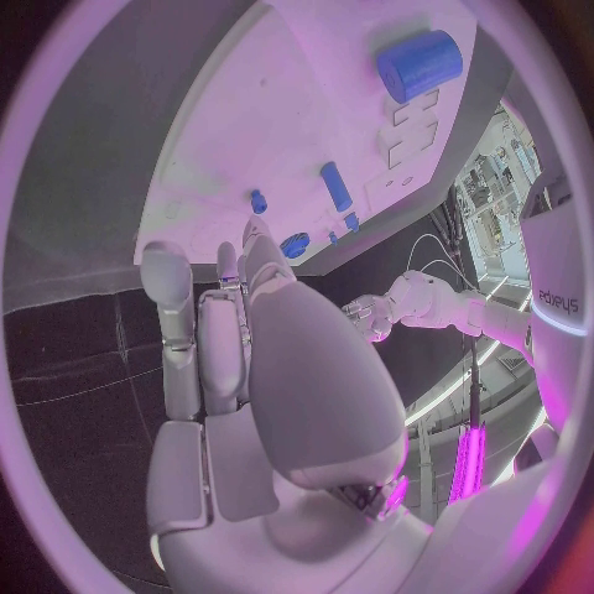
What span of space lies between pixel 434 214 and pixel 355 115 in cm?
79.1

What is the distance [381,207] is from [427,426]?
2753 mm

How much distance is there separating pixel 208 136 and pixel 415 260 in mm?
854

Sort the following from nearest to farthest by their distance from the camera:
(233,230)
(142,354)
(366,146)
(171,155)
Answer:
(171,155)
(366,146)
(233,230)
(142,354)

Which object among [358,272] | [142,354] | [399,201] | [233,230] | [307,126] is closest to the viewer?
[307,126]

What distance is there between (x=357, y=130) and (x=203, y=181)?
14.0cm

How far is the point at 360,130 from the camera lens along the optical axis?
12.2 centimetres

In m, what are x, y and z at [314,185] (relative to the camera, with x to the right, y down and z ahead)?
(0.028, -0.103, 0.178)

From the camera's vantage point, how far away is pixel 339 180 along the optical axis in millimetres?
139

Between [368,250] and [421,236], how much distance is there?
26.8 centimetres

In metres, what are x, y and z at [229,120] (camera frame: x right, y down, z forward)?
(-0.037, -0.085, 0.077)

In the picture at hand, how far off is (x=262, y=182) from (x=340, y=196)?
2.83 inches

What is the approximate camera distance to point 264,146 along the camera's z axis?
0.107 m

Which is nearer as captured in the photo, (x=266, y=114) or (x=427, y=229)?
(x=266, y=114)

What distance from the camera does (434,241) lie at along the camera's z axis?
0.596 meters

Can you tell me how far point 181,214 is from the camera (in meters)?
0.134

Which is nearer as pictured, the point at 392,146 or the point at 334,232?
the point at 392,146

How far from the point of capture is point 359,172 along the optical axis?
7.15 inches

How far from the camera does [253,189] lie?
0.470 feet

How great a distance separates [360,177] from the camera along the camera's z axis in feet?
0.626

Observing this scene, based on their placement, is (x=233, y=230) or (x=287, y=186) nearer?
(x=287, y=186)

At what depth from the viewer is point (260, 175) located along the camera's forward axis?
132 mm

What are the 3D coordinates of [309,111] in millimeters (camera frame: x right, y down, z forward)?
(14, -108, 94)
